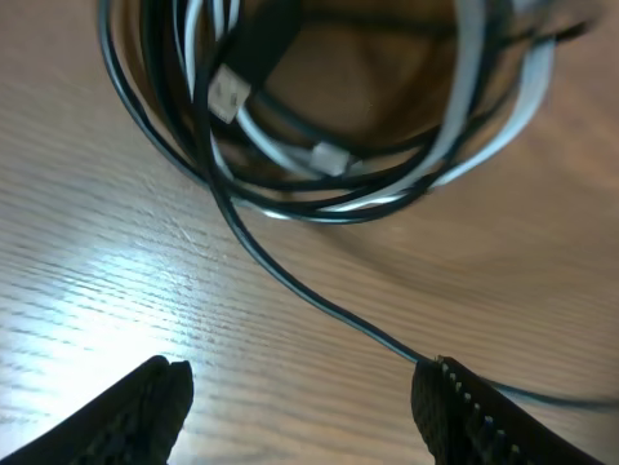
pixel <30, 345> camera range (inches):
6.4
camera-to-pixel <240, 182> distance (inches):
6.4
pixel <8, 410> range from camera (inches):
6.6
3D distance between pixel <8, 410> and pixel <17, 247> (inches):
2.8
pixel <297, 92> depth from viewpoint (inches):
6.3
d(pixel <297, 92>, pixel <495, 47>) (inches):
2.9
